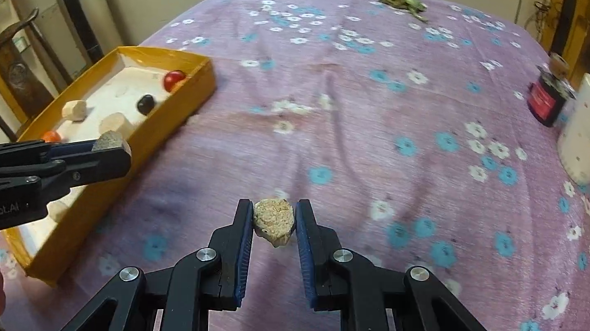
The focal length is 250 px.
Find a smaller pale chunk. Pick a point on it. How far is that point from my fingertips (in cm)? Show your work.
Where the fingertips would meet: at (273, 210), depth ≈ 12.9 cm
Smaller pale chunk: at (274, 214), depth ≈ 11.7 cm
Ahead = object depth - fingertip depth = 11.7 - 12.9 = -1.2 cm
Right of the fingertips ≈ 0.0 cm
Down from the fingertips ≈ -0.1 cm
Distance = √(ahead² + right² + down²) = √((-1.2)² + 0.0² + (-0.1)²) = 1.2 cm
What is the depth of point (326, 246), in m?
0.086
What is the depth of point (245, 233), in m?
0.093
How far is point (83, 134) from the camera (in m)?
0.285
